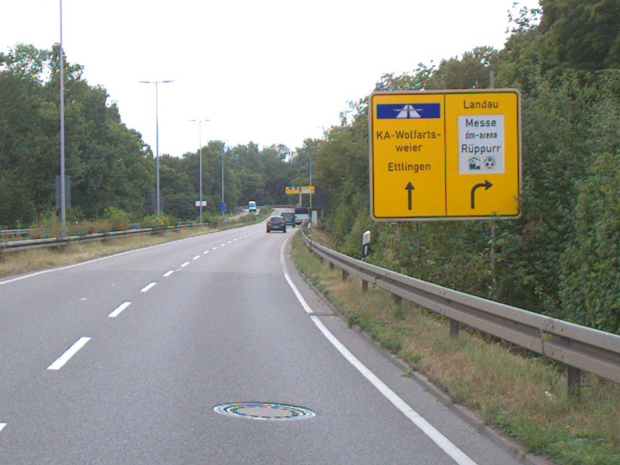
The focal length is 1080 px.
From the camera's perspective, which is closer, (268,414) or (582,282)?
(268,414)

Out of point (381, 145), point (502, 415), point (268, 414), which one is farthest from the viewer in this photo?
point (381, 145)

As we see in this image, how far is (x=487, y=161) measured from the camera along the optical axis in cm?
2025

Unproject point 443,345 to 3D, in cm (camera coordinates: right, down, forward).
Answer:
(146, 119, 1219)

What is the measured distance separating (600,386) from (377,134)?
11.8m

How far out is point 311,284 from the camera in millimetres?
26109

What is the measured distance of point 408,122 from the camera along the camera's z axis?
20123 mm

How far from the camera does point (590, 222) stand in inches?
670

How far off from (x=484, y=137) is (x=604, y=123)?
6.86ft

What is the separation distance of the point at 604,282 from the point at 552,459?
9147 mm

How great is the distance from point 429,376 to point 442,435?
2.56 m

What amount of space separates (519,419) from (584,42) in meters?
53.5

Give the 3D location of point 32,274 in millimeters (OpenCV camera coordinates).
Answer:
(-7288, 1065, 27806)

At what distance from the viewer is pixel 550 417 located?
319 inches

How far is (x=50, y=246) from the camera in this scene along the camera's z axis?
39.1 meters

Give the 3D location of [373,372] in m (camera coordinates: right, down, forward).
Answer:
(0.67, 1.42, 11.64)

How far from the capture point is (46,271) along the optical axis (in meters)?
29.7

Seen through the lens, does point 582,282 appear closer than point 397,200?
Yes

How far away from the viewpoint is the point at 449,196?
20.2 m

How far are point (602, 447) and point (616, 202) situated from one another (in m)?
9.41

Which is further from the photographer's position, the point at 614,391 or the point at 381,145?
the point at 381,145

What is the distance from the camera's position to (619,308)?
1516 centimetres

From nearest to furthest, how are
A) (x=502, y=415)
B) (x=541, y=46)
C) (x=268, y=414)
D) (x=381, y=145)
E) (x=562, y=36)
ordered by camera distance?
(x=502, y=415)
(x=268, y=414)
(x=381, y=145)
(x=562, y=36)
(x=541, y=46)
